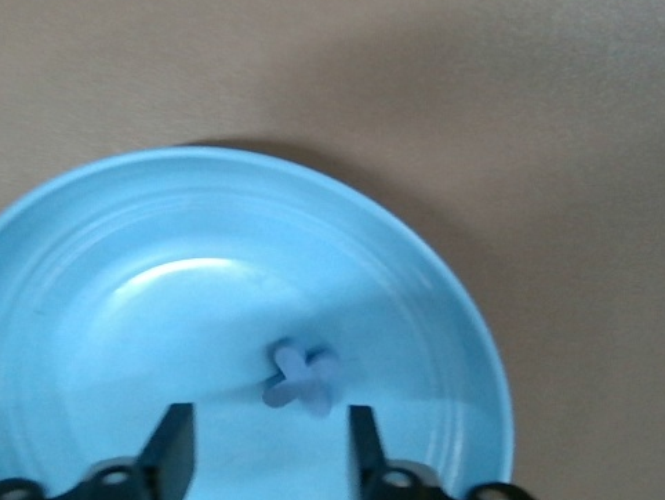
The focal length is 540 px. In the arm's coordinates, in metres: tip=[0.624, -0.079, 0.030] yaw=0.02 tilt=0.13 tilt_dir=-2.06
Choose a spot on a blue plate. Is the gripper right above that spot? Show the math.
Blue plate: pixel (137, 286)
Going straight down, the gripper lands at: (278, 410)
Error right in the image ≈ -0.049 m
Error up in the image ≈ 0.045 m
Image right, in the arm's axes = (cos(yaw), sin(yaw)) = (cos(0.02), sin(0.02)) = (1.000, 0.020)
Image up, in the arm's axes = (-sin(yaw), cos(yaw)) = (-0.020, 1.000)
Move = error right × image right + error up × image up = -0.049 × (1.000, 0.020) + 0.045 × (-0.020, 1.000) = (-0.050, 0.044) m
Goal = tip + move = (0.624, -0.079) + (-0.050, 0.044) = (0.574, -0.035) m
Distance to move = √((-0.050)² + 0.044²) = 0.067 m
Lined up (within 0.02 m)? 0.067 ≥ 0.02, so no
